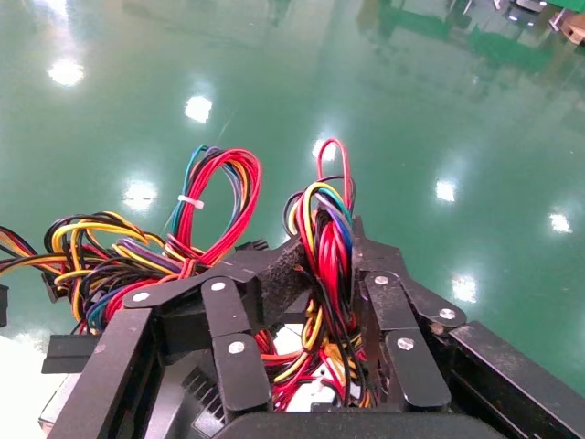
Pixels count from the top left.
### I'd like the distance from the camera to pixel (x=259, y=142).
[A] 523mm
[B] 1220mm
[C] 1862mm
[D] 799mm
C

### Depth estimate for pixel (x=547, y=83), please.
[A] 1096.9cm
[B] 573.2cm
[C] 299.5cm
C

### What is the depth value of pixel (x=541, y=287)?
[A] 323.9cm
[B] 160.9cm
B

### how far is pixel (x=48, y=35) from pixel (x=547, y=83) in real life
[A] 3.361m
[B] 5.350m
A

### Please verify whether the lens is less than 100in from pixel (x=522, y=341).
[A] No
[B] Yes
B

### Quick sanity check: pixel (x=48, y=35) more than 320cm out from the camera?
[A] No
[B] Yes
A

